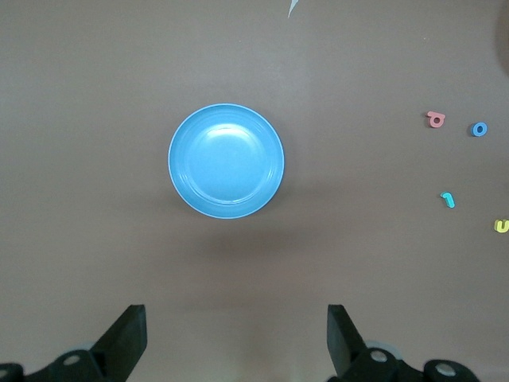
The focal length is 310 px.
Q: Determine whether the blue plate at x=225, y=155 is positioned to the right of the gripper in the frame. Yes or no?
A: no
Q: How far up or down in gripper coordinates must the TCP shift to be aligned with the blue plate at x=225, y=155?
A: up 3.8in
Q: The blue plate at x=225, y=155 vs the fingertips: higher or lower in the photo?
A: higher
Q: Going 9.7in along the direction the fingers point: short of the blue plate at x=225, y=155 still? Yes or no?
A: yes
